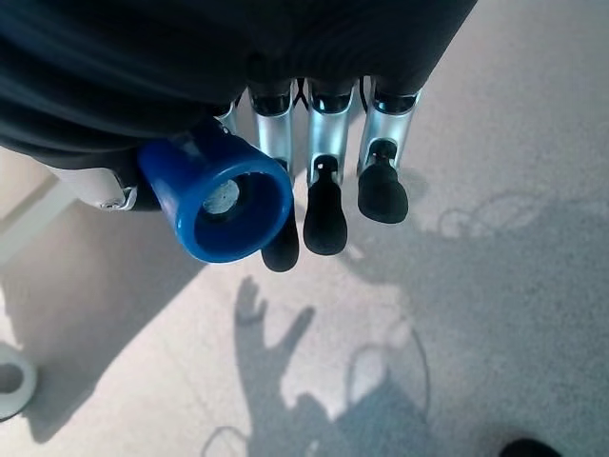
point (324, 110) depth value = 11.8 cm
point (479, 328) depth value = 25.7 cm
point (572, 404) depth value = 22.6 cm
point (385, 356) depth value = 26.6 cm
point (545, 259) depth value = 26.2 cm
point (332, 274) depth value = 29.9 cm
